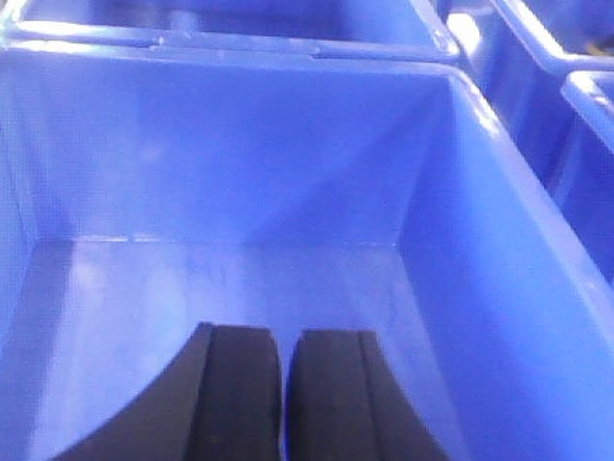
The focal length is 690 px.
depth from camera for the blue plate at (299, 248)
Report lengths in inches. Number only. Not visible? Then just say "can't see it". can't see it
